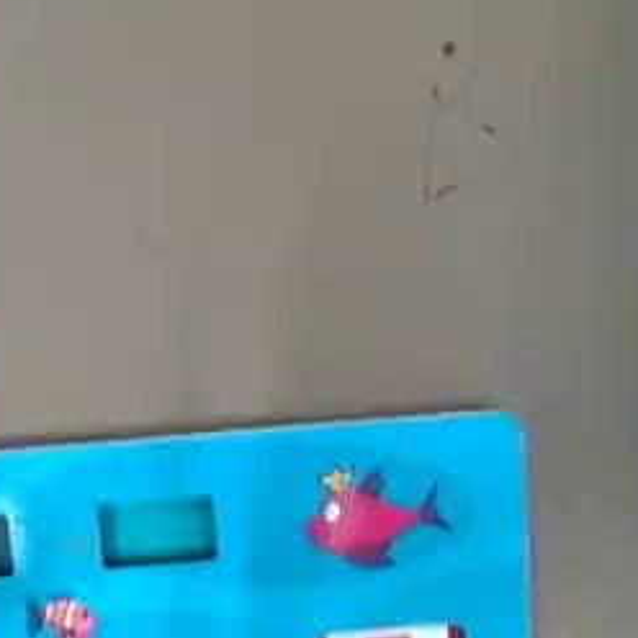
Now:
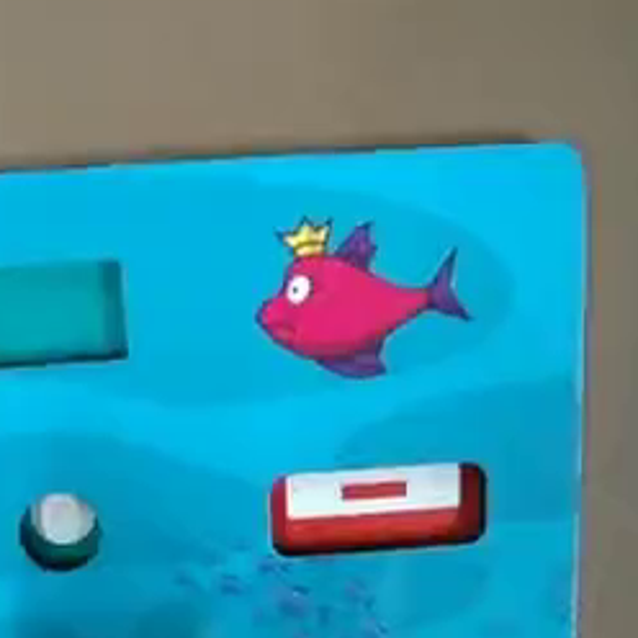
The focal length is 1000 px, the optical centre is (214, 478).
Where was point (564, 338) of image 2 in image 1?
[516, 538]
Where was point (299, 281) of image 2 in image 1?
[333, 506]
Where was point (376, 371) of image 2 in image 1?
[387, 564]
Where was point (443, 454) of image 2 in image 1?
[435, 618]
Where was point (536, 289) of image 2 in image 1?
[494, 506]
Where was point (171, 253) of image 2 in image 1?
[246, 489]
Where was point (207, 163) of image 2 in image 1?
[269, 431]
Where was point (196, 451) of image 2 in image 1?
[264, 619]
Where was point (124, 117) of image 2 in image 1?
[214, 401]
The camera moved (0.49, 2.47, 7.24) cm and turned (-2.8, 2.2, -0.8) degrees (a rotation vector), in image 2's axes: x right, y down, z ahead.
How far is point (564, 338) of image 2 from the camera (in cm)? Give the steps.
In image 1: (516, 538)
Lens distortion: small
With the camera's turn undone = (516, 538) rotated by (2.8, -2.2, 0.8) degrees = (474, 493)
Disparity in y = 493 − 338 = 155 px
Pixels from centre = 493 − 478 = 15 px
Depth = (focal length × move down − pixels from centre × move ahead) / disparity = (1000 × 2.47 − 15 × 7.24) / 155 = (2470 − 108.6) / 155 = 2361.4 / 155 = 15.2 cm
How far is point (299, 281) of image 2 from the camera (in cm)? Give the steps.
In image 1: (333, 506)
Lens distortion: small
With the camera's turn undone = (333, 506) rotated by (2.8, -2.2, 0.8) degrees = (294, 458)
Disparity in y = 458 − 281 = 177 px
Pixels from centre = 458 − 478 = -20 px
Depth = (focal length × move down − pixels from centre × move ahead) / disparity = (1000 × 2.47 − (-20) × 7.24) / 177 = (2470 − (-144.8)) / 177 = 2614.8 / 177 = 14.8 cm
